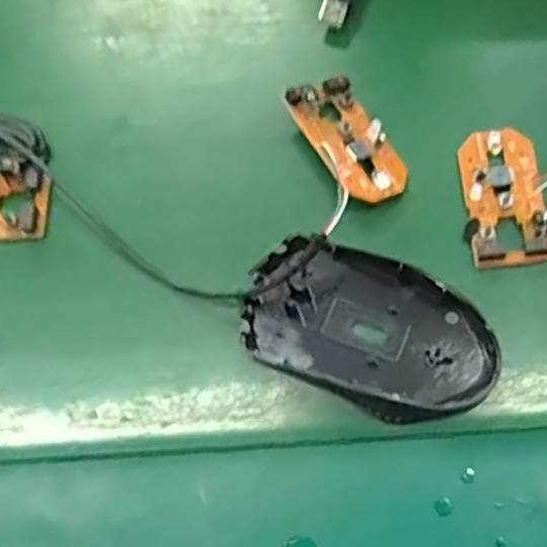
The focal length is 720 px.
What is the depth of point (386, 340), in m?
0.310
